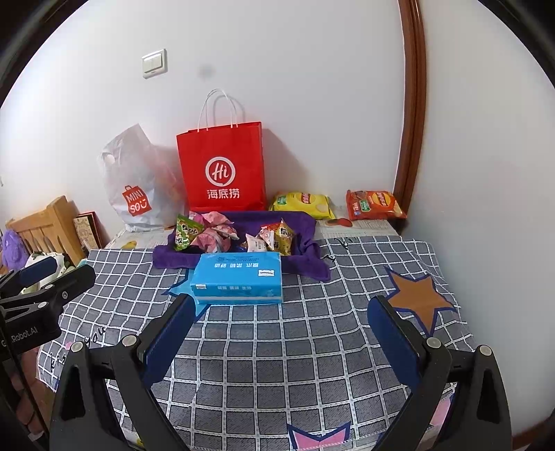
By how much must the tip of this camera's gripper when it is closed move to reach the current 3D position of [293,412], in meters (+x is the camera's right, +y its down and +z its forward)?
(0.015, 0.190, 0.077)

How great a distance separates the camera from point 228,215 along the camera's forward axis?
59.6cm

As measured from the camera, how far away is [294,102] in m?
0.528

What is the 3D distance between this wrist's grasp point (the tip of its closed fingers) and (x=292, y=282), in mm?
286

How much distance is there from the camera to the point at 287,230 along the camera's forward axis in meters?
0.474

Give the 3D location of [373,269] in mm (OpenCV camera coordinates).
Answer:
(198, 71, 430)

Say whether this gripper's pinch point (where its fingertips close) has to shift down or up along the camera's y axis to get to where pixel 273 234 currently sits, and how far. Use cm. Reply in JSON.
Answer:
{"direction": "up", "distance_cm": 4.0}

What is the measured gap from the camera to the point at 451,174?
41.8 cm

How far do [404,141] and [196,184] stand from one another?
0.665m

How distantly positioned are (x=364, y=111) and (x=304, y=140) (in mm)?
215

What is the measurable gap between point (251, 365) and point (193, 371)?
8.6 cm

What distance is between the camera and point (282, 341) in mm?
300

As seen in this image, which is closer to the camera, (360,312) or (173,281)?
(360,312)

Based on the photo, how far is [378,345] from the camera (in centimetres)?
27.3

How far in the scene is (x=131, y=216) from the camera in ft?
1.790

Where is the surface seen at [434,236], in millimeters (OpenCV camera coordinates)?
(452, -1, 518)

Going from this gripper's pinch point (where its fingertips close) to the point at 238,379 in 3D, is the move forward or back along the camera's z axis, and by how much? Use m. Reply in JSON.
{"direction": "forward", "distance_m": 0.115}

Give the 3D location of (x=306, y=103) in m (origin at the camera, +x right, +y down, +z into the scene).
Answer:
(0.072, -0.383, 0.529)

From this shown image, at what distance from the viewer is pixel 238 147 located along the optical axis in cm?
49.9

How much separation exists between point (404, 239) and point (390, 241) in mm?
51

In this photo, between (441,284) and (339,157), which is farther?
(339,157)

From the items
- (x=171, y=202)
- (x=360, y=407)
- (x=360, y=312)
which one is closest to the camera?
(x=360, y=407)

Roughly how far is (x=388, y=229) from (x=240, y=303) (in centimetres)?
46.5

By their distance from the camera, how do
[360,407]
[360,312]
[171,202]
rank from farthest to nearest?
[171,202]
[360,312]
[360,407]

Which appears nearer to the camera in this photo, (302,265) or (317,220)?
(302,265)

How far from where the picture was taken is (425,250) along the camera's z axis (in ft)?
1.617

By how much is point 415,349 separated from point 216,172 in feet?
1.867
